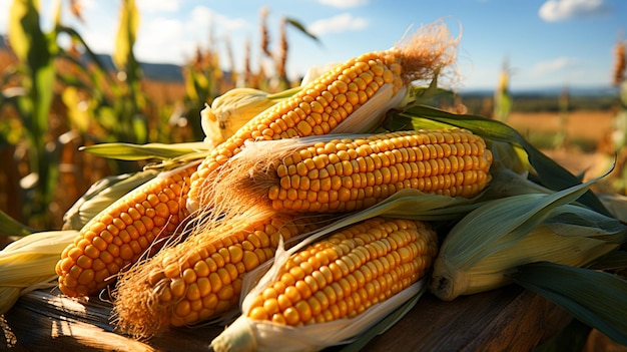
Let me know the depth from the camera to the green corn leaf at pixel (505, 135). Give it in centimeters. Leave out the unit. 61.1
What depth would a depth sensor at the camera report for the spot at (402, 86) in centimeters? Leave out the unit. 59.8
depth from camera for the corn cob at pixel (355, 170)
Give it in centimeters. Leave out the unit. 51.3
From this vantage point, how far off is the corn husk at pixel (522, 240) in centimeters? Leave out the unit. 53.3
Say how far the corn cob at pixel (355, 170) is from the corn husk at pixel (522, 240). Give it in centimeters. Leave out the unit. 13.2
